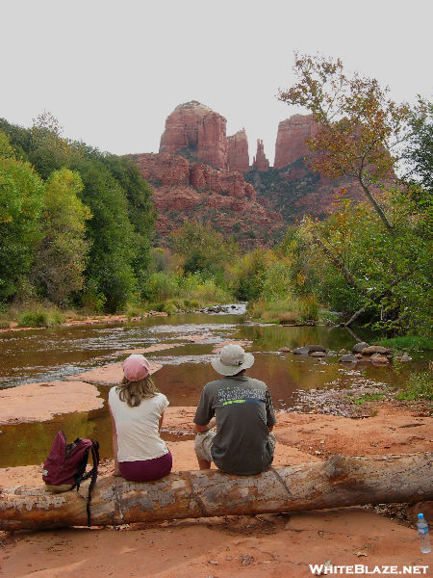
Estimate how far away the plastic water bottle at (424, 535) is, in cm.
293.4
